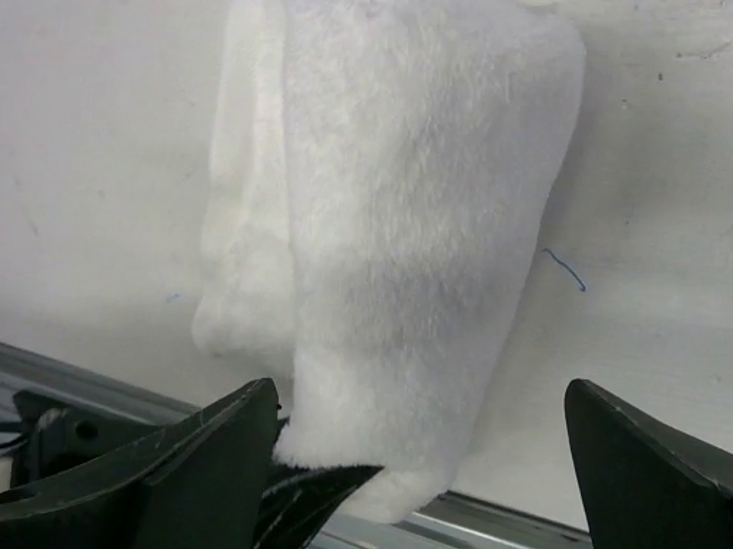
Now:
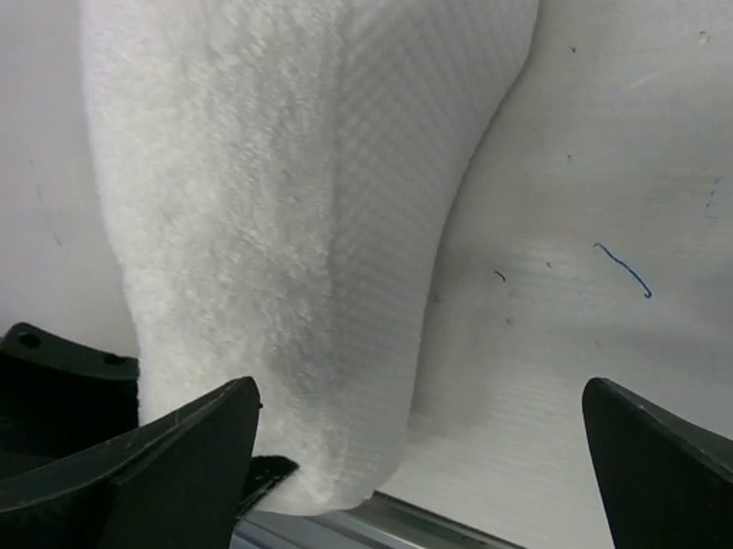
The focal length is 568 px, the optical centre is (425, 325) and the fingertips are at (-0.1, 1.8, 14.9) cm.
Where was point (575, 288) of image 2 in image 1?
[533, 285]
